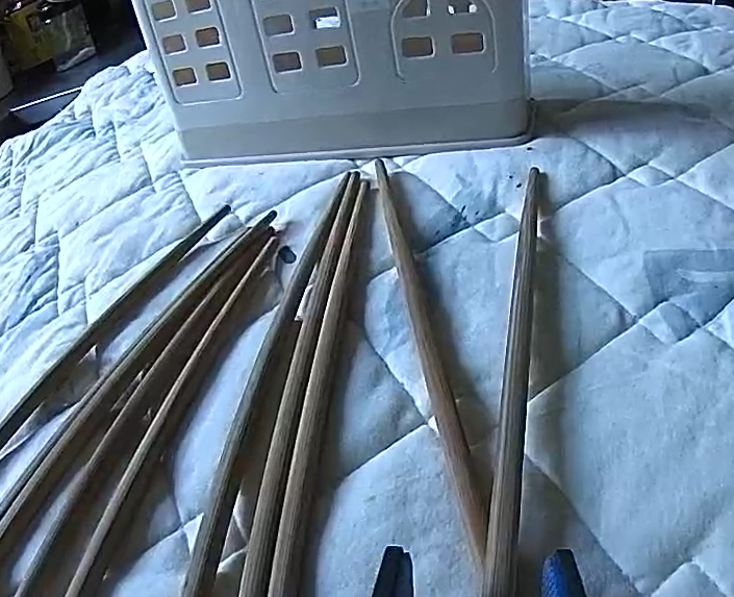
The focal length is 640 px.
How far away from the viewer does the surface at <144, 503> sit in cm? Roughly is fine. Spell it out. eighteen centimetres
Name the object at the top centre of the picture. It is a white plastic basket or holder with small rectangular holes in its side.
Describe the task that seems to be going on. The gripper seems to be picking up chopsticks, perhaps to put them in the white container.
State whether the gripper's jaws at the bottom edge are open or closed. Open
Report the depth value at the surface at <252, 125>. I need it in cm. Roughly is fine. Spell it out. thirty-two centimetres
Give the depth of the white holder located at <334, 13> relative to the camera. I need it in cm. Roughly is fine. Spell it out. twenty-seven centimetres
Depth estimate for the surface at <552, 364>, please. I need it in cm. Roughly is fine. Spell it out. eighteen centimetres
